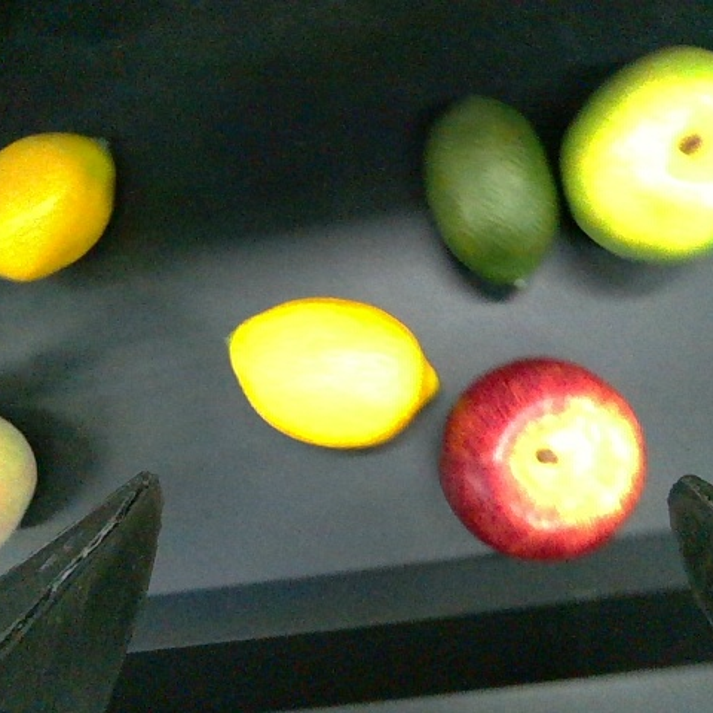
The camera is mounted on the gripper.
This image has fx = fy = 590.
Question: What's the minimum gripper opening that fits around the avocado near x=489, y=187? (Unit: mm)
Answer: 52

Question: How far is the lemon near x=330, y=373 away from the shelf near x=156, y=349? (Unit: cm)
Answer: 11.2

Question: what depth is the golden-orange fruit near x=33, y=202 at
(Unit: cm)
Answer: 27.4

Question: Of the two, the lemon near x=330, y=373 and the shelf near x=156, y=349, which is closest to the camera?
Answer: lemon

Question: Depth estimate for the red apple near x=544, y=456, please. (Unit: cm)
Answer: 21.8

